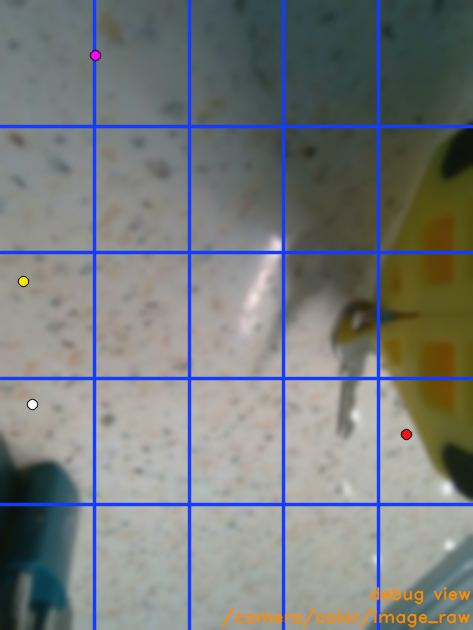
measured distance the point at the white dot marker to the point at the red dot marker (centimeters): 11.5
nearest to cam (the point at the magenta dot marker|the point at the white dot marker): point at the magenta dot marker
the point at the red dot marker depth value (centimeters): 14.2
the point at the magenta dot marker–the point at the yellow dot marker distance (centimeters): 4.1
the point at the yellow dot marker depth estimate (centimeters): 8.0
